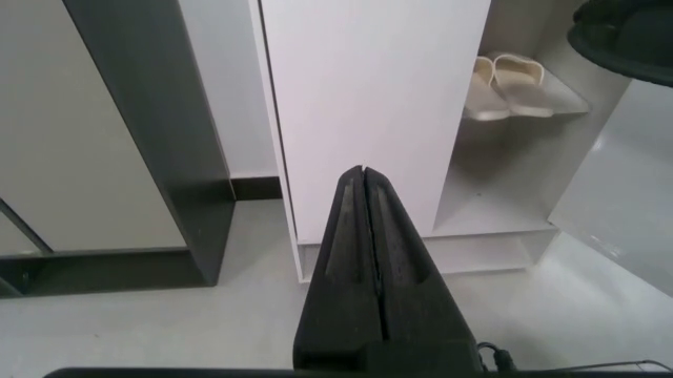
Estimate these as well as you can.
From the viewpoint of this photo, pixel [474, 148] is 85 centimetres away.
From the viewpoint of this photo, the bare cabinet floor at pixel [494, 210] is 73 centimetres away.
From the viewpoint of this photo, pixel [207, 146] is 76 centimetres away.
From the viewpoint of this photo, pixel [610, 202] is 58 centimetres away.
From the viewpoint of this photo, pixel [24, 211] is 59 centimetres away.
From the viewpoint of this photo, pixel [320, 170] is 55 centimetres away.
